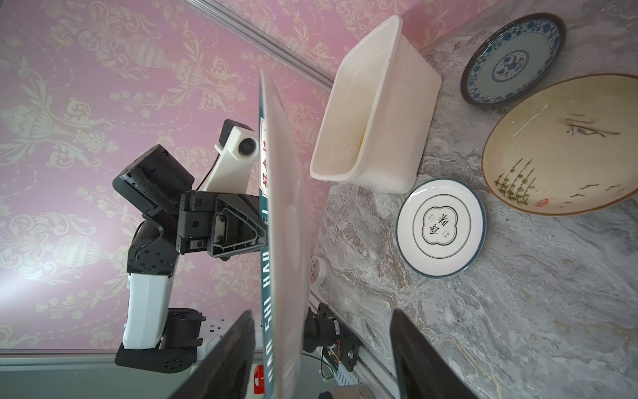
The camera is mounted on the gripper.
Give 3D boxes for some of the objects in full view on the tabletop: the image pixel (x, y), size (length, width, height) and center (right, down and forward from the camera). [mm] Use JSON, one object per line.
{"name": "small white plate", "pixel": [441, 224], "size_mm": [173, 163, 15], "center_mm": [231, 50, 436]}

